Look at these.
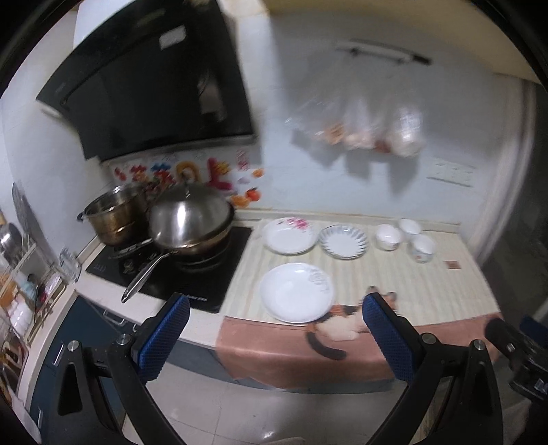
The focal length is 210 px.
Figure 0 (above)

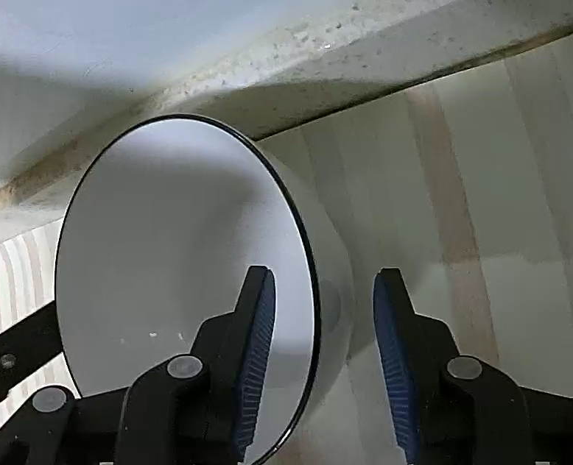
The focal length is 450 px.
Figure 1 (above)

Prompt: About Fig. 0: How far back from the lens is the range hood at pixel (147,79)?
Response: 50.1 centimeters

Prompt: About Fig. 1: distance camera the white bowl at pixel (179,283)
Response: 18.5 centimeters

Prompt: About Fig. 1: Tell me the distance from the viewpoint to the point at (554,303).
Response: 12.4 centimeters

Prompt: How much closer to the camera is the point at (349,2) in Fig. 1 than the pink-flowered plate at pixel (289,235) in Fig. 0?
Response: 73.5 centimeters

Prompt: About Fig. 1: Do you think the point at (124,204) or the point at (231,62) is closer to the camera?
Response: The point at (231,62)

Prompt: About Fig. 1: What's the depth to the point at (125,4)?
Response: 10.2 centimeters

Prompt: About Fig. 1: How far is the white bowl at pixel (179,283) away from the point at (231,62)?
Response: 9.3 centimeters

